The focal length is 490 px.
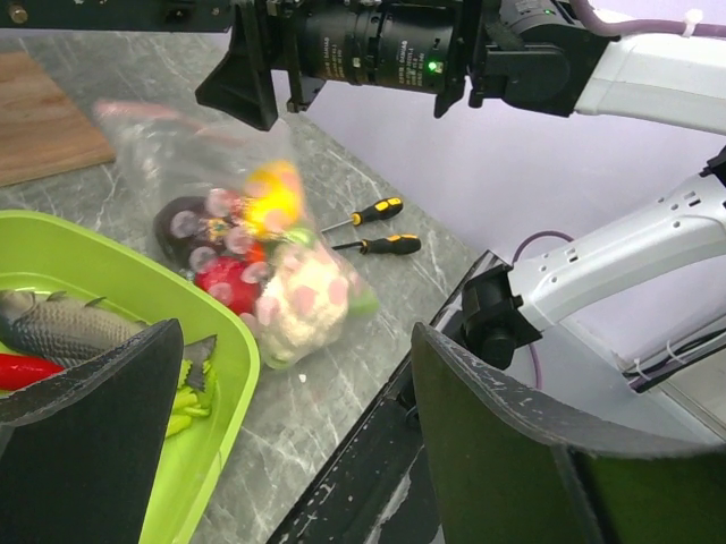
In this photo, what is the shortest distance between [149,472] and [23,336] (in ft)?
1.112

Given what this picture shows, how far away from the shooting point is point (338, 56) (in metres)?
0.341

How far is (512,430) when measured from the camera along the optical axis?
0.076 metres

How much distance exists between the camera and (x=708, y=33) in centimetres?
36.0

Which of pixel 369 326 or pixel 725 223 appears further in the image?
pixel 369 326

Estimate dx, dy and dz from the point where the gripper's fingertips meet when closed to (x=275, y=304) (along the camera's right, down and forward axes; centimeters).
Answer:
(-6.1, 1.1, 29.9)

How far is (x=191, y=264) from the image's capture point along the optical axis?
1.543 feet

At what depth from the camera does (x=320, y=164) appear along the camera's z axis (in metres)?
0.796

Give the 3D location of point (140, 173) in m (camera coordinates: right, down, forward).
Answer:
(-0.273, -0.120, 0.576)

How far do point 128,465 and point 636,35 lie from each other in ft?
1.229

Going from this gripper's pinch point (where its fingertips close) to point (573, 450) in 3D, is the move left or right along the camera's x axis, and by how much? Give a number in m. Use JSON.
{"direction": "right", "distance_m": 0.045}

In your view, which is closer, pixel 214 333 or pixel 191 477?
pixel 191 477

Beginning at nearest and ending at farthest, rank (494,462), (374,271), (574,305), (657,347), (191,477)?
(494,462)
(191,477)
(574,305)
(374,271)
(657,347)

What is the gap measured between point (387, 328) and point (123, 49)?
0.611 metres

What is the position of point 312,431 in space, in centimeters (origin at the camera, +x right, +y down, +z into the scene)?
(-5.1, 15.9, 48.4)

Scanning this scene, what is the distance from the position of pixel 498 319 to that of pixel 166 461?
0.343 metres

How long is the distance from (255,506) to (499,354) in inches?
11.16

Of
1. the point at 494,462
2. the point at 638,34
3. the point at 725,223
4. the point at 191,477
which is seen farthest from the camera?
the point at 725,223

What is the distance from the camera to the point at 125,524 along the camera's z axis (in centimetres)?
10.1

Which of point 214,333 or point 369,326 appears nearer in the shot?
point 214,333

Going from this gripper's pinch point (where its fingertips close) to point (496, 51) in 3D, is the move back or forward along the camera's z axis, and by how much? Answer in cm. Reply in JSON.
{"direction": "forward", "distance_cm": 16.6}

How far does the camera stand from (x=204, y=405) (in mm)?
432

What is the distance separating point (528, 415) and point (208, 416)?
39.5 cm

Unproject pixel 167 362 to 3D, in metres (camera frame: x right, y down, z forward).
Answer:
(-0.053, 0.025, 0.129)

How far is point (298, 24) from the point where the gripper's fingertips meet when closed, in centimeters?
26.4

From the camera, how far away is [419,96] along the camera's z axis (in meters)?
0.779

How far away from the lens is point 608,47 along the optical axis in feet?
1.061
